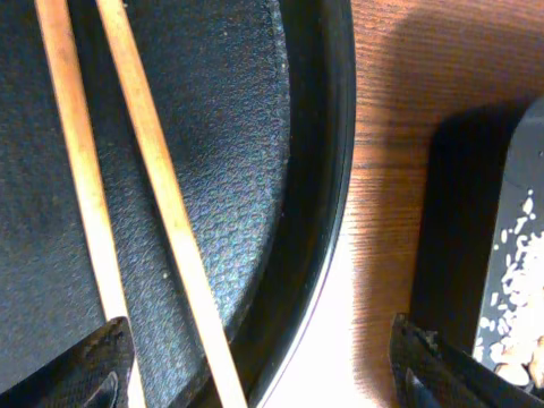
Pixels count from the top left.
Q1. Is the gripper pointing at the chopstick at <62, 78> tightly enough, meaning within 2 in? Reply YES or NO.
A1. NO

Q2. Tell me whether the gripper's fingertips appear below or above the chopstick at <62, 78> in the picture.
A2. below

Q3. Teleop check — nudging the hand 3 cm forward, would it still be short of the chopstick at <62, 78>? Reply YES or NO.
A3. YES

